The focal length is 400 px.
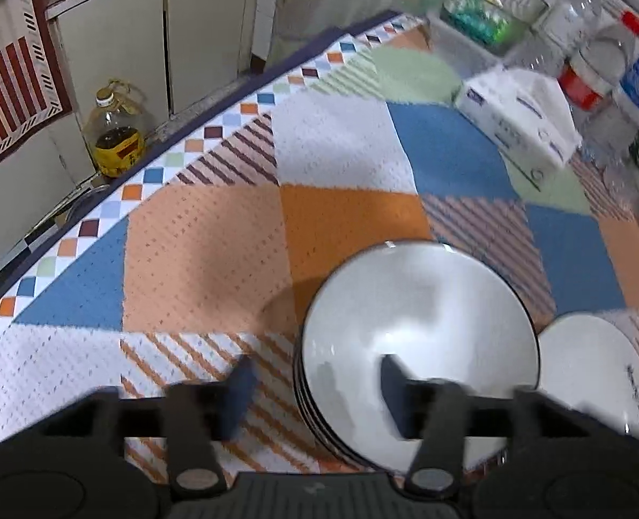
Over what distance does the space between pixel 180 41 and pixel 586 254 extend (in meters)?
1.19

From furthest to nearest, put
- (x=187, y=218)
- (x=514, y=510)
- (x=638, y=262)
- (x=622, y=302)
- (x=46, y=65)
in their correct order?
(x=46, y=65) → (x=638, y=262) → (x=622, y=302) → (x=187, y=218) → (x=514, y=510)

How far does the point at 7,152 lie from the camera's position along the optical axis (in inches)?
29.79

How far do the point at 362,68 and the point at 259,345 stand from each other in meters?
0.32

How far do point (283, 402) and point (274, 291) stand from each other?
7.8 cm

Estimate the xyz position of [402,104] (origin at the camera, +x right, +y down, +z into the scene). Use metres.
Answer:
(0.089, -0.166, 0.398)

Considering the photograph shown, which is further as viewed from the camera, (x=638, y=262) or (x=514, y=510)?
(x=638, y=262)

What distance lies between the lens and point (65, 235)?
0.866ft

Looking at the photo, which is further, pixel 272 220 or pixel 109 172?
pixel 109 172

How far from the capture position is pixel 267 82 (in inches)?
14.93

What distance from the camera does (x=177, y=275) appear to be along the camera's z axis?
0.27 metres

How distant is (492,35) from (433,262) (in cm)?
37.5

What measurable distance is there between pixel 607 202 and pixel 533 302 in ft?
0.76

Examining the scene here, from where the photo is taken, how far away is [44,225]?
1035 mm

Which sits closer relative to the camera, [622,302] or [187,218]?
[187,218]

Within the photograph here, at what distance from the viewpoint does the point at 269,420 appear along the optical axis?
0.24 meters

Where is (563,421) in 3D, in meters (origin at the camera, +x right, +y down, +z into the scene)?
(0.056, 0.037, 0.074)

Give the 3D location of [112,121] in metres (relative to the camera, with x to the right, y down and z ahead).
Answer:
(-0.551, -0.373, 0.925)

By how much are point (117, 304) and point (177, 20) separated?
3.500 ft

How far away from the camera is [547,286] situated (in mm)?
334

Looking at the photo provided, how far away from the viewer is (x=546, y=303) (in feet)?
1.07

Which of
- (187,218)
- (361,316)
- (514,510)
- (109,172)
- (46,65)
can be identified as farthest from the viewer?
(109,172)

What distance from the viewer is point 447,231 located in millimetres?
335
